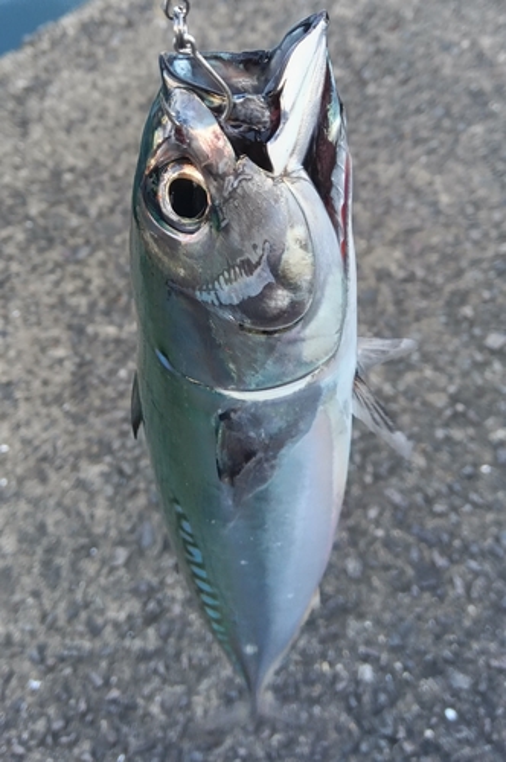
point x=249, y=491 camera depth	43.9 cm
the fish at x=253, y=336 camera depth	39.7 cm
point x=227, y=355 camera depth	40.1 cm
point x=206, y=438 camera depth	42.7 cm
